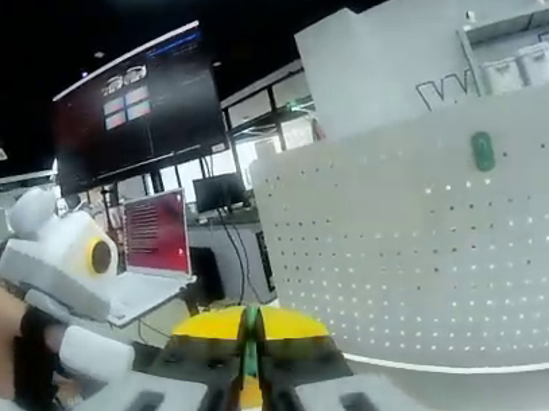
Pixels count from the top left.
Is the dark screen @ column 128, row 125 nearer the camera than the white perforated mounting plate @ column 445, row 247, or is it the reverse?
the white perforated mounting plate

Depth of pixel column 252, row 84 from the viewer?
421.9 centimetres

I want to know how far the laptop @ column 151, row 232 is from the camera.
80.3 centimetres

Checking: how far is pixel column 394, row 139 from my camera right now?
32.3 centimetres

